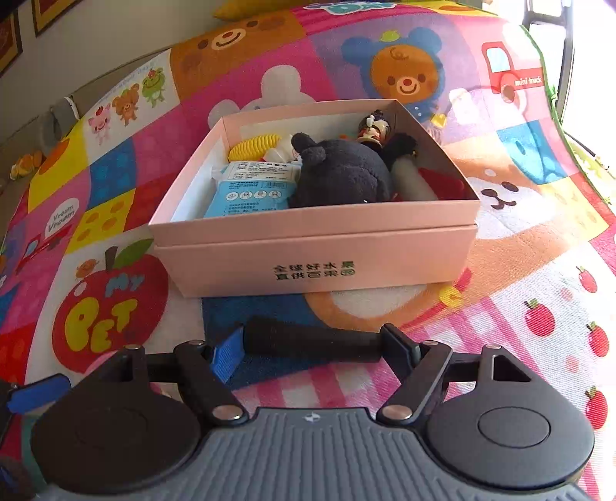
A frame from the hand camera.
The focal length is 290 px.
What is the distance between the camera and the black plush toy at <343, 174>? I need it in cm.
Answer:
17.1
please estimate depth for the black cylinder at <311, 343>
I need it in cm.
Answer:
13.3
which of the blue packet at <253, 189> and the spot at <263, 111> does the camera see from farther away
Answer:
spot at <263, 111>
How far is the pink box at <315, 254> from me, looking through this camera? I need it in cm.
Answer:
15.9
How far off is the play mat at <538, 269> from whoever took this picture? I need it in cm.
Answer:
18.4
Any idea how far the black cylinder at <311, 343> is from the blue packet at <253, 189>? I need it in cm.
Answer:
12.2
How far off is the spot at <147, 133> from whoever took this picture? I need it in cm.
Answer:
33.6
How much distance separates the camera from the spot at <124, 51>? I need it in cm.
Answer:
77.2
